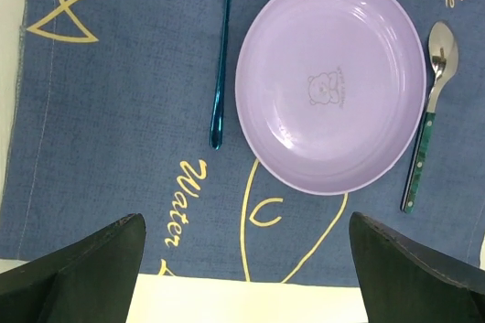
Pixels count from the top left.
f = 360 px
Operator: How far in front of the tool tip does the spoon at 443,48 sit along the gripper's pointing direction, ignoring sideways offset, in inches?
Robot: 10.6 in in the pointing direction.
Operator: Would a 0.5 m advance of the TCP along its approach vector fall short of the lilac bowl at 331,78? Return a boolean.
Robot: False
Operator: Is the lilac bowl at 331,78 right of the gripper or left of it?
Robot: The lilac bowl at 331,78? right.
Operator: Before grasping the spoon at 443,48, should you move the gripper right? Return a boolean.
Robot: True
